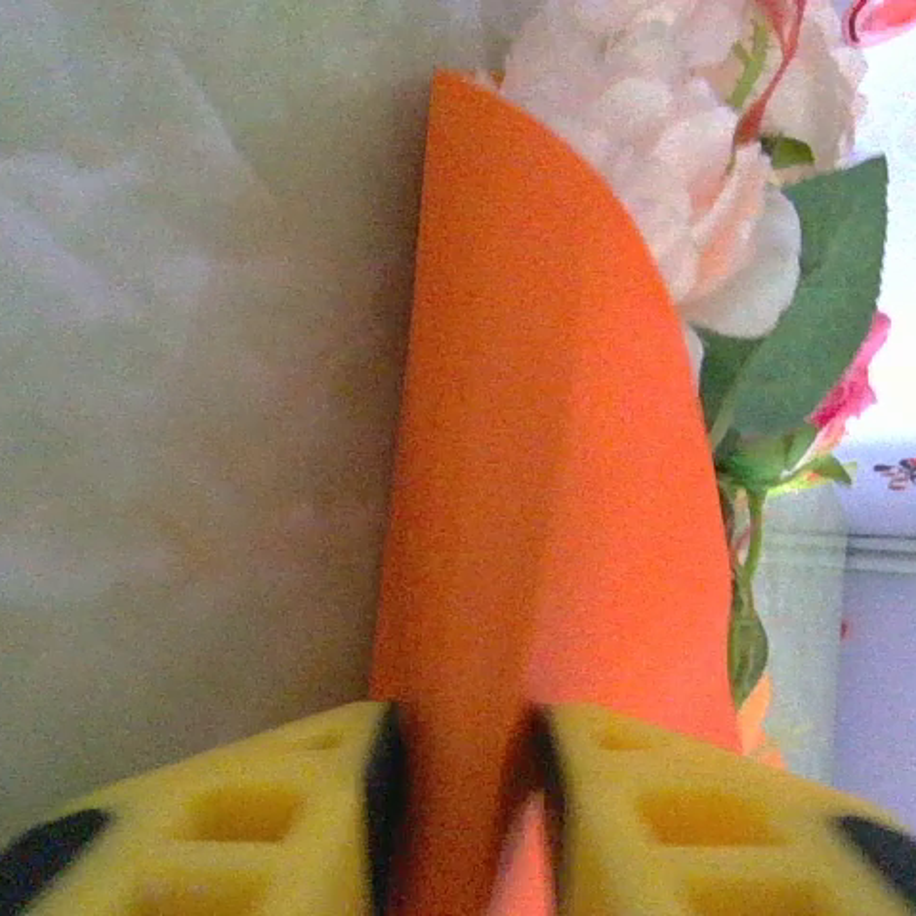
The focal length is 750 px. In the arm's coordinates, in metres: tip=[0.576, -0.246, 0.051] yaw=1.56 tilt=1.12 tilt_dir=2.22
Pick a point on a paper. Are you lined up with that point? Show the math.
Paper: pixel (537, 518)
Where the gripper would land if it went straight down: (468, 691)
Gap right in the image ≈ 0.006 m
Gap up in the image ≈ 0.022 m
Image right, in the arm's axes = (cos(yaw), sin(yaw)) = (cos(1.56), sin(1.56)) = (0.011, 1.000)
Image up, in the arm's axes = (-sin(yaw), cos(yaw)) = (-1.000, 0.011)
Move = gap right × image right + gap up × image up = 0.006 × (0.011, 1.000) + 0.022 × (-1.000, 0.011) = (-0.022, 0.006) m
Goal = tip + move = (0.576, -0.246) + (-0.022, 0.006) = (0.554, -0.240) m
Distance to move = √((-0.022)² + 0.006²) = 0.023 m
Lined up (within 0.02 m)? 0.023 ≥ 0.02, so no
